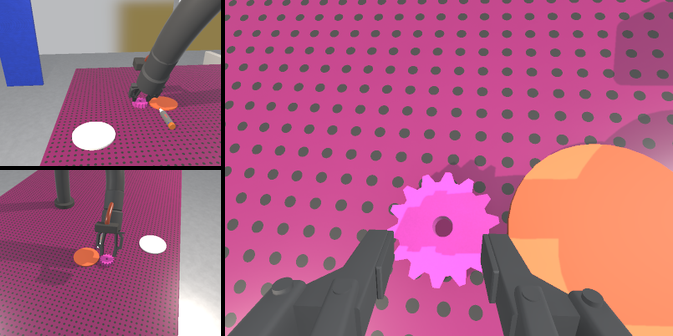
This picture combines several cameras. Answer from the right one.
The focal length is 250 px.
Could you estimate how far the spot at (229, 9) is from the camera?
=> about 16.4 cm
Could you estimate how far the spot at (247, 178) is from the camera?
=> about 12.6 cm
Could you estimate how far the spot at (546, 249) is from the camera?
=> about 10.8 cm
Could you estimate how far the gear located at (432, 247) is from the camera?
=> about 10.1 cm
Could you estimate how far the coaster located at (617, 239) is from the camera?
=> about 10.9 cm
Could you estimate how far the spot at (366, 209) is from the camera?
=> about 11.9 cm
